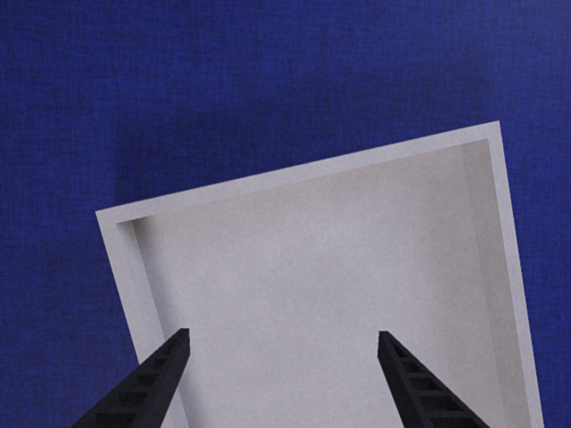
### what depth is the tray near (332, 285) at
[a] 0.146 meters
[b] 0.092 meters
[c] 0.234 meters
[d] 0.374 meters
c

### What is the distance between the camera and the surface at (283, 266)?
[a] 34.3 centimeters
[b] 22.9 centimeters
b

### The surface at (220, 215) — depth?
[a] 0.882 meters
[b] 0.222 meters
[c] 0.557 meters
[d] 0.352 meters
b

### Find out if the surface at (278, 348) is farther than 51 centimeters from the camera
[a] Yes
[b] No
b

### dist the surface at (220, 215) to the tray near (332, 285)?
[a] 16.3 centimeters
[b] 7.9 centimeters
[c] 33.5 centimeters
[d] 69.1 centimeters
b

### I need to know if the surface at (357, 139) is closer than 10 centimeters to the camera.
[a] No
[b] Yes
a

